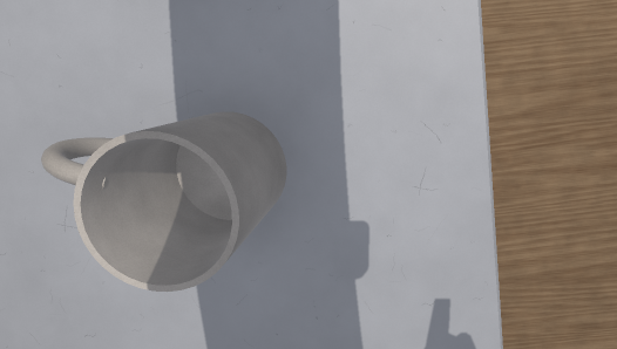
* **the mug at pixel x=171, y=196 observed depth:** 12 inches.
* **range to the surface at x=514, y=120:** 45 inches.
* **depth at the surface at x=587, y=341:** 48 inches.
